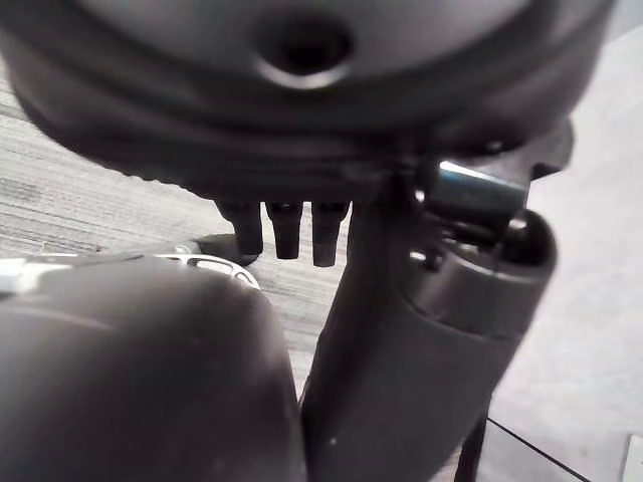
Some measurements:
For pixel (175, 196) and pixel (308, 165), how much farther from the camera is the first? Something like 532 mm.
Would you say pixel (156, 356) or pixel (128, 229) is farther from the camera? Pixel (128, 229) lies farther out.
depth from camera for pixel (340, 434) Its depth is about 70 mm.
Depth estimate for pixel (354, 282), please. I'd say 69 mm.
